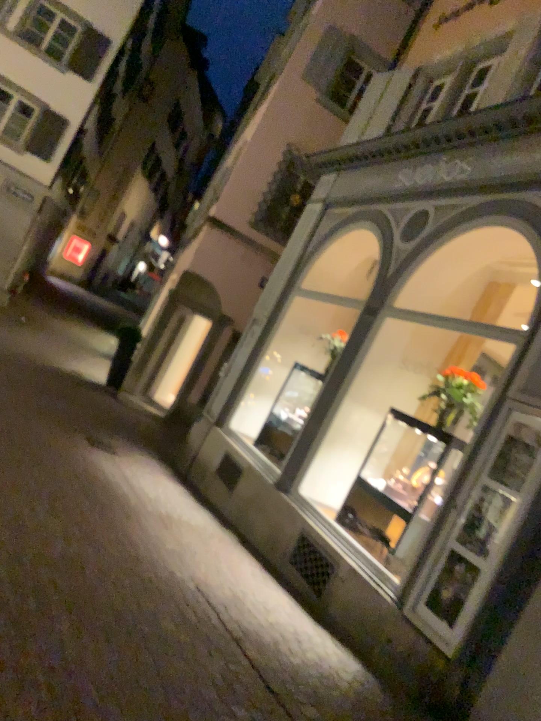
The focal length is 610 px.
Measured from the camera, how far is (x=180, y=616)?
11.4 ft

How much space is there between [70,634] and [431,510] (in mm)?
2792

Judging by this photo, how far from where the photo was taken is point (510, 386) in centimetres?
408

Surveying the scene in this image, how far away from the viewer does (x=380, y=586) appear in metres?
4.36

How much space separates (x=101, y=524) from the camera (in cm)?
447

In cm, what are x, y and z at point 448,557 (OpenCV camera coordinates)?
(116, 134, 396)

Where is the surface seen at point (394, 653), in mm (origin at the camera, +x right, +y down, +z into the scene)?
(797, 1923, 3877)

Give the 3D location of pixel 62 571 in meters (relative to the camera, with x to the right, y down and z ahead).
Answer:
(-1.14, 1.20, 3.33)

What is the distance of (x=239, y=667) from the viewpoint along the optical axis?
125 inches

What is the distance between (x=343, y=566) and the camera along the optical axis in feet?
15.5

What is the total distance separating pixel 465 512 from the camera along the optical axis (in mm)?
3965

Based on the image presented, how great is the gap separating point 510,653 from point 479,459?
117cm

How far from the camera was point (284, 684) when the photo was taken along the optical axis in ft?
10.5

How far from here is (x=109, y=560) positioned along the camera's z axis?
3.82m
